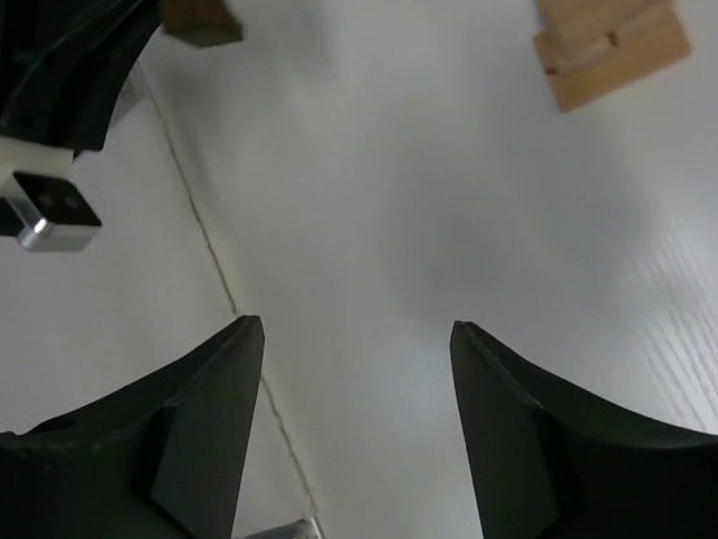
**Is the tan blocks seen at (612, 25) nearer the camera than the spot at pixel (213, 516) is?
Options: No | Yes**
No

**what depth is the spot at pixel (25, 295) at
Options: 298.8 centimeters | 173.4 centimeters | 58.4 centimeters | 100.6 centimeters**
58.4 centimeters

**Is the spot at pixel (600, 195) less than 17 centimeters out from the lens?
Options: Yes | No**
No

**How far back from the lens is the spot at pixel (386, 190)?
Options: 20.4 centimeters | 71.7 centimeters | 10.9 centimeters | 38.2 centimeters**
38.2 centimeters

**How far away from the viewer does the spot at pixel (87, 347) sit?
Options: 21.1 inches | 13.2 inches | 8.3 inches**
21.1 inches

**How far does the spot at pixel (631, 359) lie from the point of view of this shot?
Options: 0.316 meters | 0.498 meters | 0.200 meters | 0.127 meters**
0.316 meters

